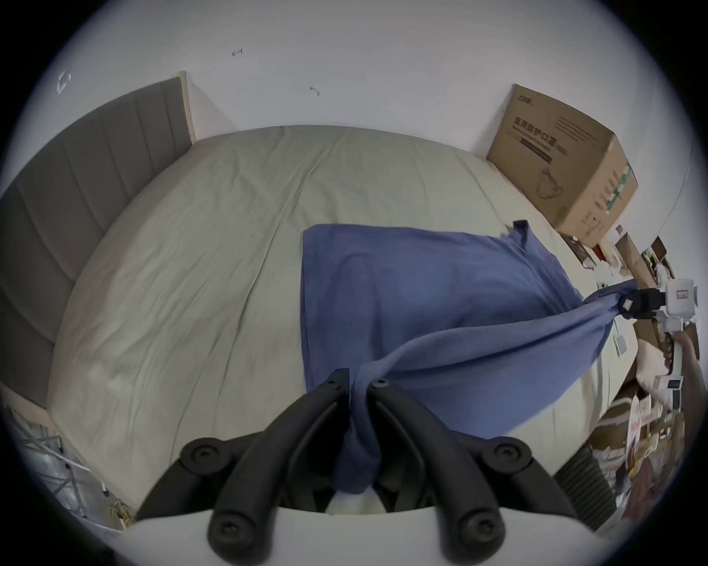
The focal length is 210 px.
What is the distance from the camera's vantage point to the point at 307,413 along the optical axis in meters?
0.067

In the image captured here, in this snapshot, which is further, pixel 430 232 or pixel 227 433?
pixel 430 232

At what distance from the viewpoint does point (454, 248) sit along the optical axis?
33.7 centimetres

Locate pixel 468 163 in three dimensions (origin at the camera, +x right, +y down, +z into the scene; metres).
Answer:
(0.467, -0.493, 0.686)

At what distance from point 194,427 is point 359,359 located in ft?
0.648

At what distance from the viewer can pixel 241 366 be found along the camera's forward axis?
0.191 meters

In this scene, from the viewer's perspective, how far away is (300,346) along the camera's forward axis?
21.4 cm

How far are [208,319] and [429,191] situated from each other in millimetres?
510

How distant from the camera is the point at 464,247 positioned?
0.342 metres

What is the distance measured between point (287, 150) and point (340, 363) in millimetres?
596

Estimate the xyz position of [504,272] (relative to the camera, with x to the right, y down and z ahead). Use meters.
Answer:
(0.274, -0.021, 0.321)

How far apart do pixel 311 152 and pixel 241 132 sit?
18.54 inches

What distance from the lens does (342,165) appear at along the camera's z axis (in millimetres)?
474

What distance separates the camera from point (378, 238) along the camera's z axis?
321 millimetres

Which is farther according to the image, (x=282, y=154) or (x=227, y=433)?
(x=282, y=154)

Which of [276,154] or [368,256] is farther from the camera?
[276,154]

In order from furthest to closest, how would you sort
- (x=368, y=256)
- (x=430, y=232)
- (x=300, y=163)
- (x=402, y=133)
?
(x=402, y=133)
(x=300, y=163)
(x=430, y=232)
(x=368, y=256)

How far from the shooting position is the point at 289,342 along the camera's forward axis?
21.5 centimetres

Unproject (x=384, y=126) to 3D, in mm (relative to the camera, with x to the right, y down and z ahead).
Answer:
(137, -710, 767)

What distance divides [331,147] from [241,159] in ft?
0.887

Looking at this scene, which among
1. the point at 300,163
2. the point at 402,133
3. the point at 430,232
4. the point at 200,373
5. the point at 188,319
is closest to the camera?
the point at 200,373

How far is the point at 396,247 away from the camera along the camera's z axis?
0.315 metres

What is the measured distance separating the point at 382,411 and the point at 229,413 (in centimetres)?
18.1
